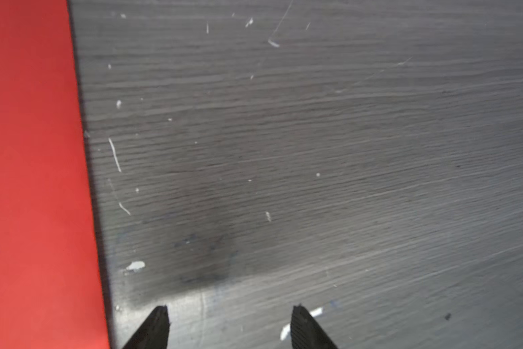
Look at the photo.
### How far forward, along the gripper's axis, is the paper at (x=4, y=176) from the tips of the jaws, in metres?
0.032

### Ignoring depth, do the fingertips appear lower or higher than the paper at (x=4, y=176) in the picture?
lower

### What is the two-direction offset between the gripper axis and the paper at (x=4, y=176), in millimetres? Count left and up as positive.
[108, 46]

